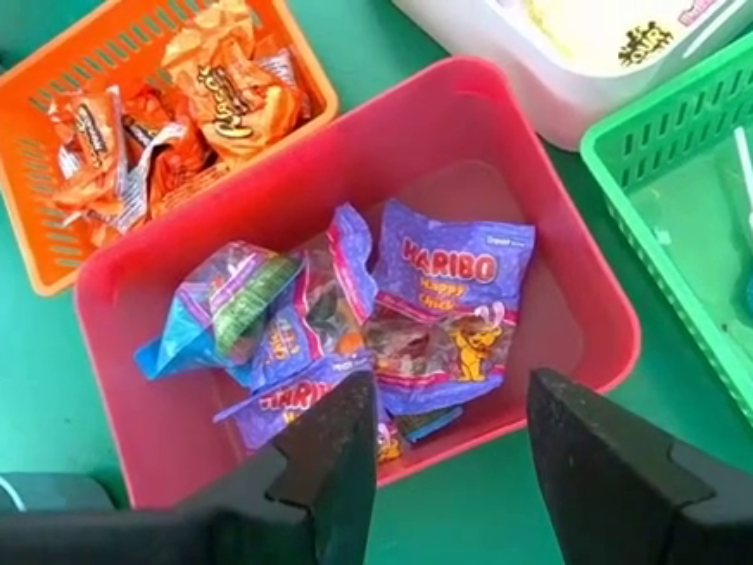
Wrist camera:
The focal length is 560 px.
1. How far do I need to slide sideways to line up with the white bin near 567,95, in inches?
Right 1.9 inches.
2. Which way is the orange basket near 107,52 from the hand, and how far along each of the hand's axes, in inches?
Left 5.8 inches, up 3.0 inches, forward 7.7 inches.
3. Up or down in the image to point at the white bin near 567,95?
Up.
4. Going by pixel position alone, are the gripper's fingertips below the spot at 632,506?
No.
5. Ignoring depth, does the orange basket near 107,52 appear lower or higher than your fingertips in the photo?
Higher.
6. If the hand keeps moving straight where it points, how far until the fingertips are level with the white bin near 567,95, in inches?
Around 4.2 inches.
